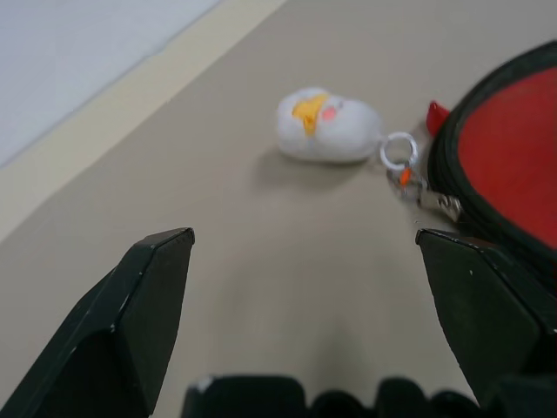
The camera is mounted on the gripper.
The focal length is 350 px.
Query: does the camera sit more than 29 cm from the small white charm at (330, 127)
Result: no
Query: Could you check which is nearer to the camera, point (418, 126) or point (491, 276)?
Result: point (491, 276)
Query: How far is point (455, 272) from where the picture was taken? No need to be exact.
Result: 8 cm
